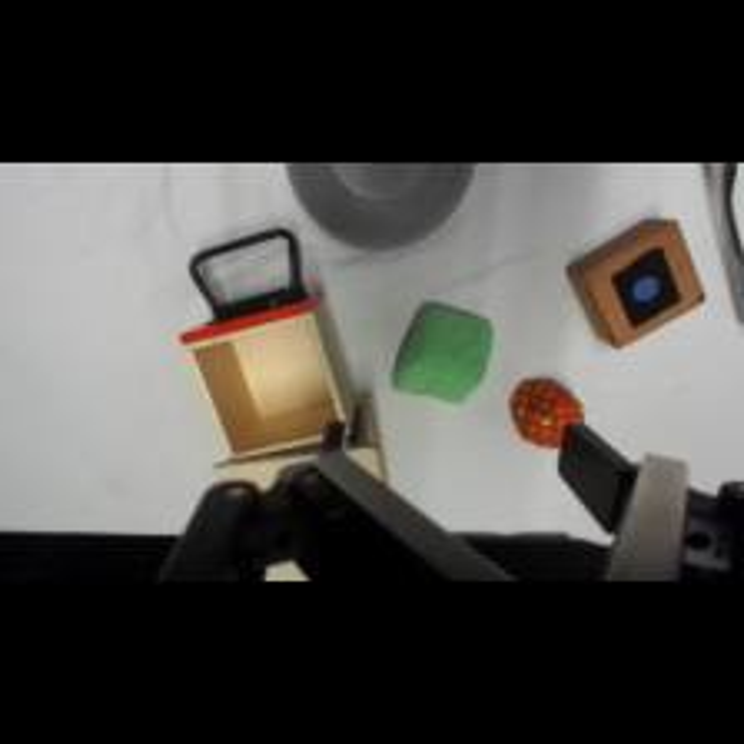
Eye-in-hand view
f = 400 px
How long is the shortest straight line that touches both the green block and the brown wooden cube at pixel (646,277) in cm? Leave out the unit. 8
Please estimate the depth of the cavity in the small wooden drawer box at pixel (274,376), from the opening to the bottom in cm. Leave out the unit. 8
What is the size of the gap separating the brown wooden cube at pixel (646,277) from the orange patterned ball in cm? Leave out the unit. 6
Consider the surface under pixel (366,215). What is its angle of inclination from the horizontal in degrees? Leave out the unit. 39
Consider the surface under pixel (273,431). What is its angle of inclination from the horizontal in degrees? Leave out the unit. 88
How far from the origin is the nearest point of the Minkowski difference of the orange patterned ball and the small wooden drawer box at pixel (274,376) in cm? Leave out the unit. 17
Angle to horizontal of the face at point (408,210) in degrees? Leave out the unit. 38
